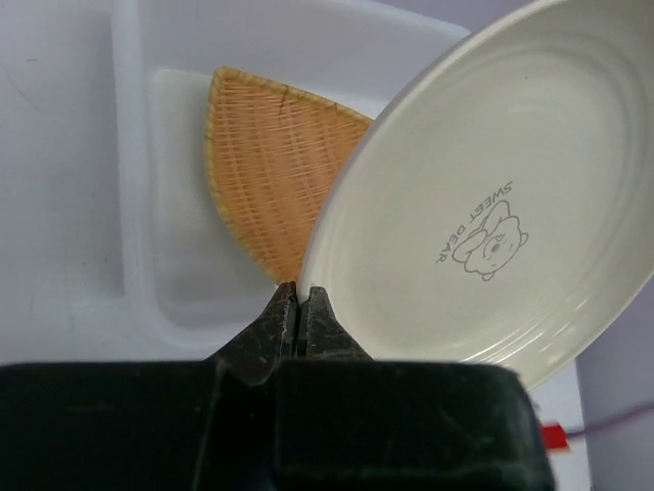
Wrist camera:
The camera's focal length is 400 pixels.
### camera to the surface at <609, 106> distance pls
Seen from the camera, the surface at <609, 106> lies at a depth of 16.0 centimetres.

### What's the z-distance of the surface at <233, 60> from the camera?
The distance between the lens and the surface at <233, 60> is 41.2 centimetres.

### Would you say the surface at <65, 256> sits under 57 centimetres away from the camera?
yes

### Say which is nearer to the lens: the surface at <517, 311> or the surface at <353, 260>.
Measured from the camera, the closer of the surface at <517, 311> and the surface at <353, 260> is the surface at <353, 260>.

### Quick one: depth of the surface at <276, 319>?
The surface at <276, 319> appears at a camera distance of 10.5 centimetres.

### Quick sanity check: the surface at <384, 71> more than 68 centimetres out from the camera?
no

